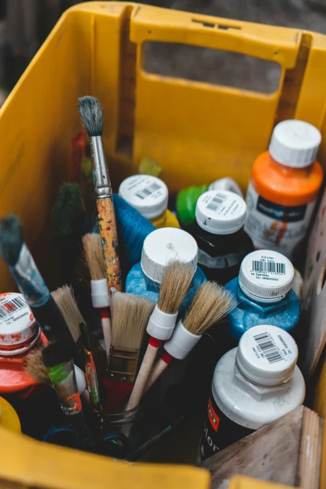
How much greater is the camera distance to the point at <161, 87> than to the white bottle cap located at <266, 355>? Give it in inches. 7.7 inches
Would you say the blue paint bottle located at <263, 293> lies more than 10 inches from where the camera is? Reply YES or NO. YES
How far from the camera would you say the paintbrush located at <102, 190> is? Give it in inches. 26.2 inches
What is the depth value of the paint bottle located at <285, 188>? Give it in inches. 28.9 inches
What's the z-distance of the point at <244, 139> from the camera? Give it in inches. 31.6 inches
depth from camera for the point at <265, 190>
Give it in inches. 29.3 inches
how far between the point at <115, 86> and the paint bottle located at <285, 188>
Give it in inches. 8.2 inches
